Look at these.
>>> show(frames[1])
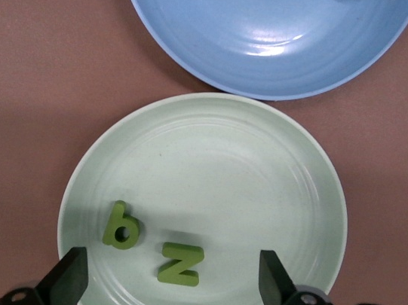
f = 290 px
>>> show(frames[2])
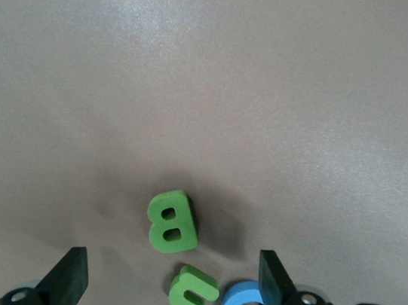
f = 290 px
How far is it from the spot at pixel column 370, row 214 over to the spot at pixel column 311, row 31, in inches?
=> approx 4.0 inches
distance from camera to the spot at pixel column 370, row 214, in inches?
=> About 6.4 inches from the camera.
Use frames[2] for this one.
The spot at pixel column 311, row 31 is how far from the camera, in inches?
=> The depth is 5.7 inches.
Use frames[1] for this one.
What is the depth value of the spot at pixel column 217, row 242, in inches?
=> Depth: 8.8 inches.
